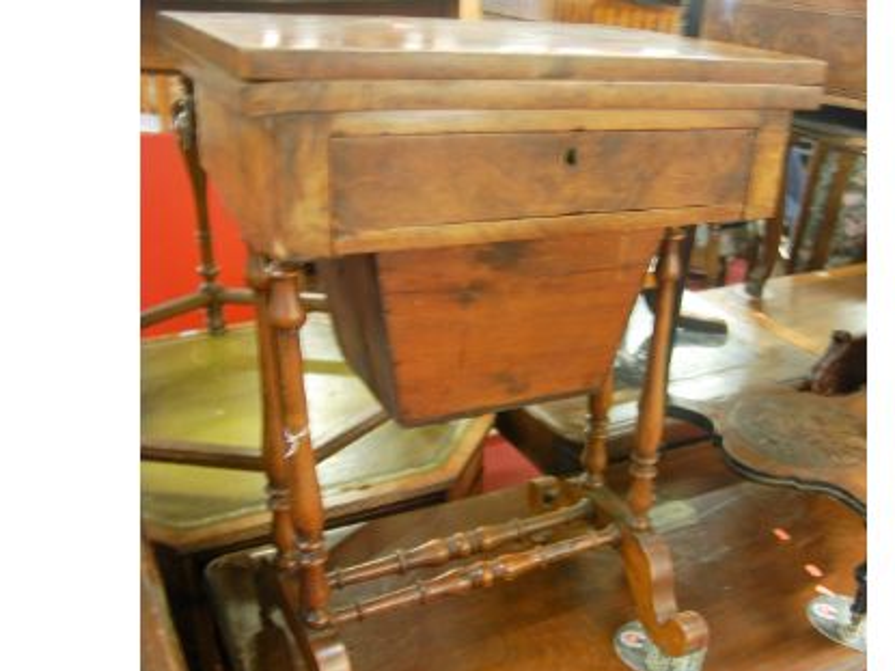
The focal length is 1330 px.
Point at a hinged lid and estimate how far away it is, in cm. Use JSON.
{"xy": [464, 52], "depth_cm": 111.5}
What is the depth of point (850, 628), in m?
1.621
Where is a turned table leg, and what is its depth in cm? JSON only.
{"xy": [643, 482], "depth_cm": 154.4}
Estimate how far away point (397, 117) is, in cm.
110.7
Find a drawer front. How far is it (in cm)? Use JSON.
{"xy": [529, 173], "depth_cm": 117.5}
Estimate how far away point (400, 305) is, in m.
1.313
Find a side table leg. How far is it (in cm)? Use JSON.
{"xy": [311, 536], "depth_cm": 134.1}
